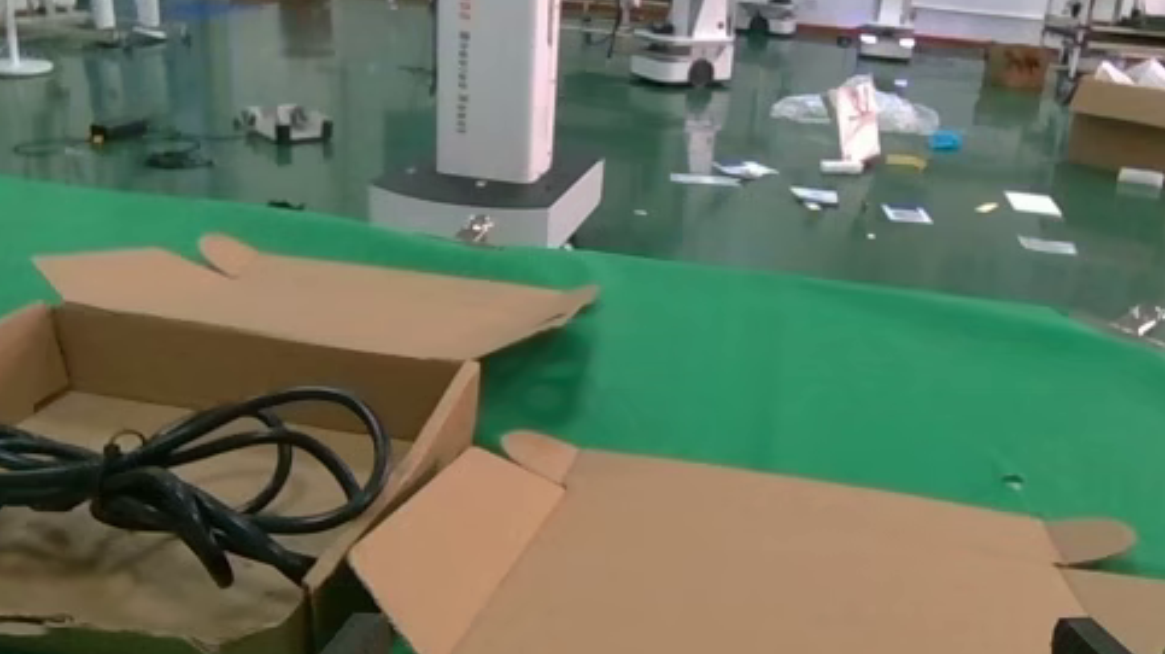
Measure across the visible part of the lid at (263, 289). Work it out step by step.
True size ≈ 30.6 cm
Endpoints: (44, 258), (546, 329)
Apparent size = √((546 − 44)² + (329 − 258)²) = 507 px
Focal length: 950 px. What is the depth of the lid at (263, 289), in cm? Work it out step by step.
Depth = focal length × true size / apparent size = 950 × 30.6 / 507 = 57.3 cm
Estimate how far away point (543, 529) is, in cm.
41.1
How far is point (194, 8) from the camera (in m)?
6.868
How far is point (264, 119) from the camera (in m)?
4.107
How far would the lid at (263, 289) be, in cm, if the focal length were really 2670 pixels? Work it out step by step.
Depth = focal length × true size / apparent size = 2670 × 30.6 / 507 = 161.1 cm
